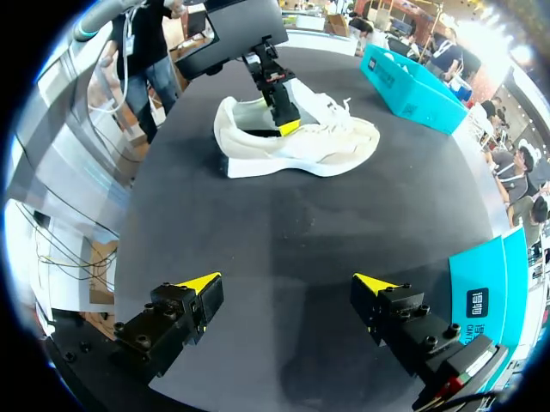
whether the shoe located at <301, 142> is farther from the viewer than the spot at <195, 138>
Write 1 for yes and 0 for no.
0
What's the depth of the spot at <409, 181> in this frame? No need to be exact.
about 31 centimeters
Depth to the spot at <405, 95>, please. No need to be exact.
about 35 centimeters
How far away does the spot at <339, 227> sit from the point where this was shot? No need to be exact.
about 27 centimeters
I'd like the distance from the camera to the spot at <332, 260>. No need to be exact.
about 25 centimeters
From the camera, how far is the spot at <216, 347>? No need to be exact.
about 19 centimeters
